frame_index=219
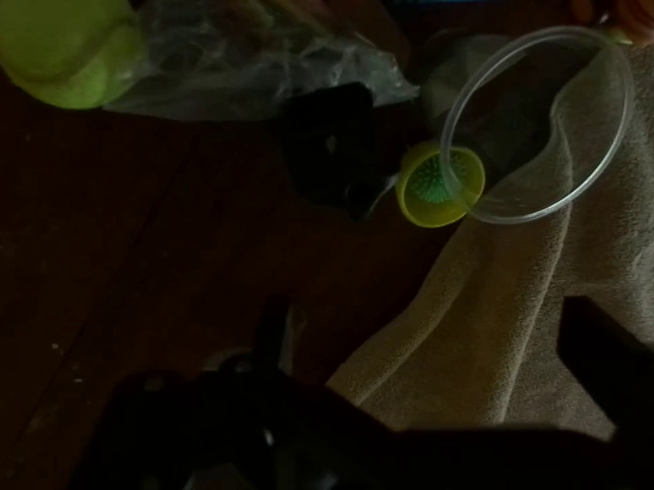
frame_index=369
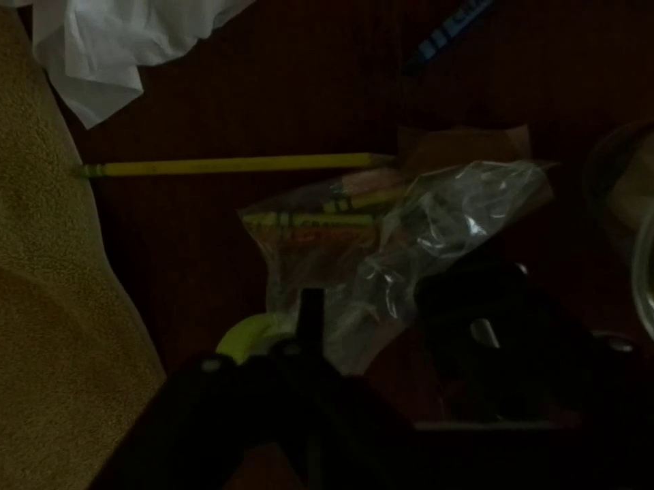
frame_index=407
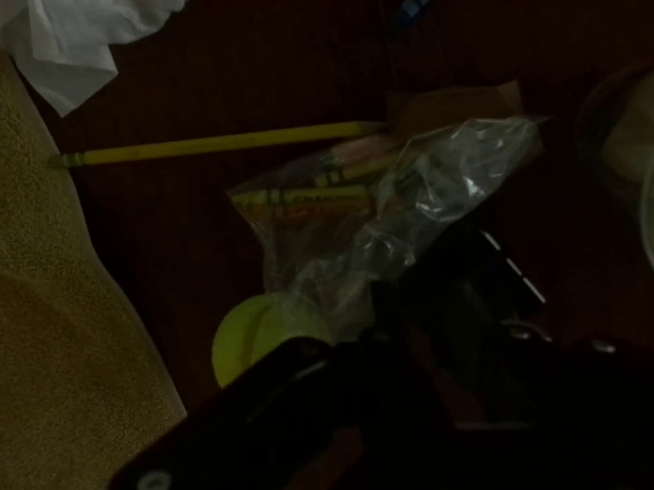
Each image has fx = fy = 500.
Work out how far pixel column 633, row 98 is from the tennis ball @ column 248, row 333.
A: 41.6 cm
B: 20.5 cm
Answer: B
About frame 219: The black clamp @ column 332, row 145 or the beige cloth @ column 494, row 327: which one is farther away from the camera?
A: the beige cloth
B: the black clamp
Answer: A
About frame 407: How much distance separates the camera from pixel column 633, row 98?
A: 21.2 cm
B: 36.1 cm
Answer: A
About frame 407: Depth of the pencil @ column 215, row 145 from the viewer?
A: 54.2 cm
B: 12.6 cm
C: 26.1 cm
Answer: C
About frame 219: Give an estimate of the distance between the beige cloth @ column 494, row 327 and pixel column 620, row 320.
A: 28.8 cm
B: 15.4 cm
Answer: B
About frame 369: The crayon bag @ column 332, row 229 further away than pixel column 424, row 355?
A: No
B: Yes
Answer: A
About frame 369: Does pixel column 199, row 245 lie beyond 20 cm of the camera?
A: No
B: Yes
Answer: B
